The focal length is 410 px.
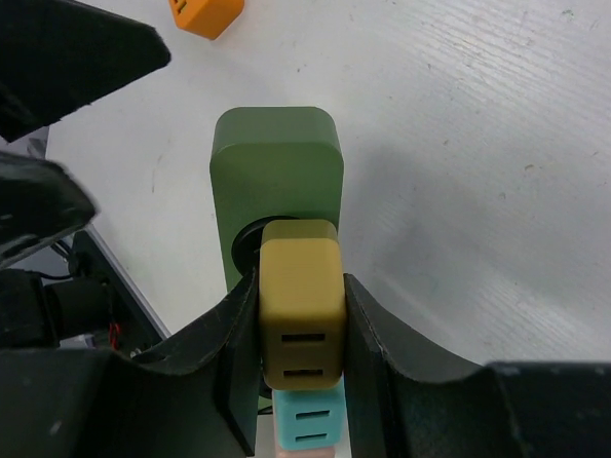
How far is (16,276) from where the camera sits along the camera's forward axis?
15.02 inches

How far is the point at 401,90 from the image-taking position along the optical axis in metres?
0.236

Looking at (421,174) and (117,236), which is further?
(117,236)

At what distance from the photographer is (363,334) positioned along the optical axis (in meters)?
0.090

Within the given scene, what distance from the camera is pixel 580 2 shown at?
179 millimetres

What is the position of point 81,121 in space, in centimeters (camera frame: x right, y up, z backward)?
(-27.7, 13.3, -49.9)

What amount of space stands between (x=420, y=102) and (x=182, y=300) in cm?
28.7

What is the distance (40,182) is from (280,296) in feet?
0.224

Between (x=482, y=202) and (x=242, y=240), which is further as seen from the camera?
(x=482, y=202)

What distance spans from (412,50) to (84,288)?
0.404 meters

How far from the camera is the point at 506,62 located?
0.656 feet

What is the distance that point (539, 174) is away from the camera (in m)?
0.195

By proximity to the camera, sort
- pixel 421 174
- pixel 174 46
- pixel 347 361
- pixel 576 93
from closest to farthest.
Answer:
1. pixel 347 361
2. pixel 576 93
3. pixel 421 174
4. pixel 174 46

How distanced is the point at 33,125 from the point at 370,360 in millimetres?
148

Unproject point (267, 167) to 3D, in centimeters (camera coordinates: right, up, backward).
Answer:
(-1.3, 2.0, -13.4)

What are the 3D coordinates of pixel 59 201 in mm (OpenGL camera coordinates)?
(-44, 5, -71)

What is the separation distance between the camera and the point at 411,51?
0.230m

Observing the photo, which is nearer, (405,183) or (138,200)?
(405,183)

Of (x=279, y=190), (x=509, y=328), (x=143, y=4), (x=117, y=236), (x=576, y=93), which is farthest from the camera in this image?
(x=117, y=236)

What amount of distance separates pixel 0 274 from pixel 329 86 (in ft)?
1.137

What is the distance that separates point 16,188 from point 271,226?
8.0cm

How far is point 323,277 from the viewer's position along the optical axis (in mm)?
122

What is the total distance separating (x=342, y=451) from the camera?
28.1 cm
